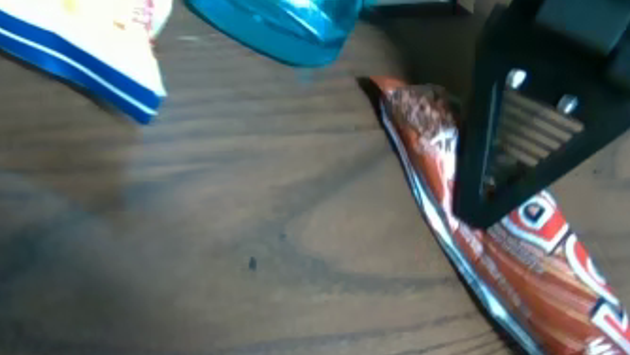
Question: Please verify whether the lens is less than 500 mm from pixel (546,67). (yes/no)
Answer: Yes.

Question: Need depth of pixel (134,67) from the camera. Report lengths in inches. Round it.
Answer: The camera is 8 in from pixel (134,67).

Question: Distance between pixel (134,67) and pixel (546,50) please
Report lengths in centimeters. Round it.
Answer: About 15 cm, straight-line.

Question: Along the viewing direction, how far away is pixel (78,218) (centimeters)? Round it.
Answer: The depth is 22 cm.

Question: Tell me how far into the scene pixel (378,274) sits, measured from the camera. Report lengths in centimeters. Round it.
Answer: That's 26 cm.

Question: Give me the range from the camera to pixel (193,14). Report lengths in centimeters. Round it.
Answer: 27 cm.

